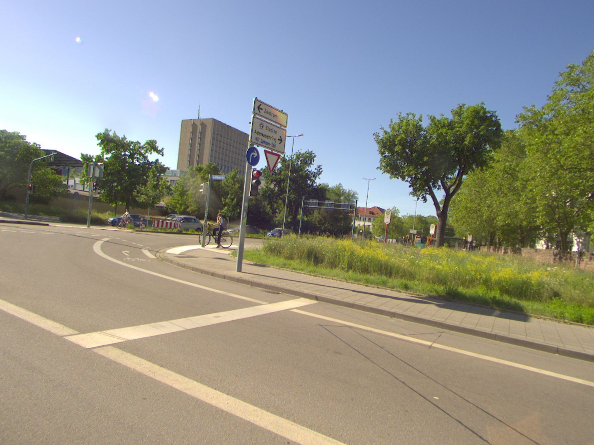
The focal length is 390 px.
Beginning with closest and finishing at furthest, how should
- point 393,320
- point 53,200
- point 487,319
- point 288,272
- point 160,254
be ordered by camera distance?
point 393,320
point 487,319
point 288,272
point 160,254
point 53,200

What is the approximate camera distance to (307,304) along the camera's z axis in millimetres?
8851

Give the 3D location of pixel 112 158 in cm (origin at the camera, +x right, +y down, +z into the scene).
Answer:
(-2401, -806, 4965)

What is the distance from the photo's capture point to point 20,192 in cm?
5023

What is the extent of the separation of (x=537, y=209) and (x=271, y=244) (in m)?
35.5

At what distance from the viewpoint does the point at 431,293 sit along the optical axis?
11338mm

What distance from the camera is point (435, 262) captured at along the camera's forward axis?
1580 centimetres

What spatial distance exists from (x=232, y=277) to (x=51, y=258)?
16.9ft

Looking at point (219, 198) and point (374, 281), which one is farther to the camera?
point (219, 198)

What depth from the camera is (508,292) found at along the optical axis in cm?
1179

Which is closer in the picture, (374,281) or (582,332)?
(582,332)

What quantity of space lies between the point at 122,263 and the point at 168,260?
2.06 meters

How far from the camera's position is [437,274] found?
12.8m

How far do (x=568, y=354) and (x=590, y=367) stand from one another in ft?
1.85

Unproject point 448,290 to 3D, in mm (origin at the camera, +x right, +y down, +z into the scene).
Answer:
(4372, 1897, 11262)

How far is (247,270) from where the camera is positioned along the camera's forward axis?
12760 millimetres

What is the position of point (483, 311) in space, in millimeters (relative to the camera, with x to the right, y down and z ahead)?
(4801, 2211, 10051)

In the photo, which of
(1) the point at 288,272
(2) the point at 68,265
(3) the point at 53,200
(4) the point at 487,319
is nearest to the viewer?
(4) the point at 487,319

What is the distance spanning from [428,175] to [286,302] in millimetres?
19118

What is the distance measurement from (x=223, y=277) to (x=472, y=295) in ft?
23.6

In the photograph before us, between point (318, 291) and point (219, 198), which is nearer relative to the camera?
point (318, 291)

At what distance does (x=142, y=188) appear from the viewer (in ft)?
165

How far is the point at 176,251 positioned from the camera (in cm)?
1686
